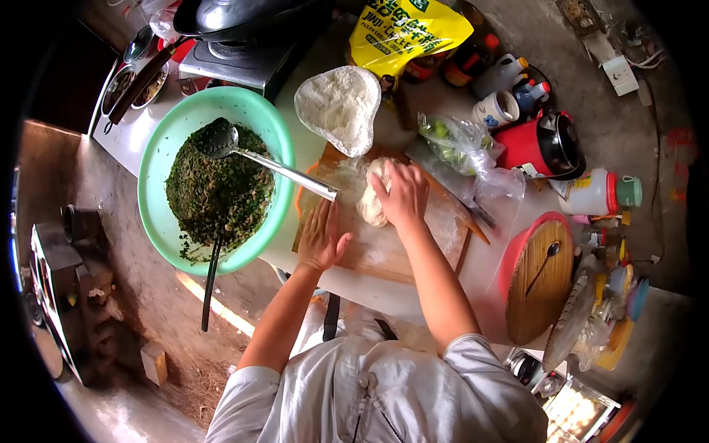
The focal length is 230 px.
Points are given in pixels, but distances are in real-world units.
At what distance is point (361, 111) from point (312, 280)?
13.89 inches

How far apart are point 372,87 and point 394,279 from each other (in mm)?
431

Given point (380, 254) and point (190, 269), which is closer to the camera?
point (190, 269)

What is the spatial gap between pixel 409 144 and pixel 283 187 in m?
0.31

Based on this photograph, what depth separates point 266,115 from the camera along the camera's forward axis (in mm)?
367

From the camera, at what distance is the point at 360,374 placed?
228 millimetres

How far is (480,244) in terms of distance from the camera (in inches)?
22.11

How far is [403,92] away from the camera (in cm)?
50.5

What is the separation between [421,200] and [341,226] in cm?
17.4

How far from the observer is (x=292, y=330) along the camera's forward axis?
1.065ft

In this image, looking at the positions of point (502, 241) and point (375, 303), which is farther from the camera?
point (502, 241)

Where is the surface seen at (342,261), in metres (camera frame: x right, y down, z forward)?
(-0.037, 0.101, 0.497)

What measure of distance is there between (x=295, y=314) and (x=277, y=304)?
37mm

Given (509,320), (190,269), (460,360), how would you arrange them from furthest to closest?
(509,320) → (190,269) → (460,360)

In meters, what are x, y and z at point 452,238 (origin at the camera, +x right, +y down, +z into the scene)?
(0.231, 0.054, 0.523)

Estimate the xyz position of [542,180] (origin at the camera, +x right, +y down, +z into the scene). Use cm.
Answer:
(60.5, -11.8, 55.9)

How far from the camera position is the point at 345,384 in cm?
20.9

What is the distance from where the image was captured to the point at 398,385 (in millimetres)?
204

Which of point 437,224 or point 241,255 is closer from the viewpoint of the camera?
point 241,255

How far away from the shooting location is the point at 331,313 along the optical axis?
527mm

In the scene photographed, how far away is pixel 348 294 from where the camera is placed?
1.663ft

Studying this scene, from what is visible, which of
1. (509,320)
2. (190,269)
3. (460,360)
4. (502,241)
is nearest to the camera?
(460,360)

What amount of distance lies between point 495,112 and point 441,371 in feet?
1.87
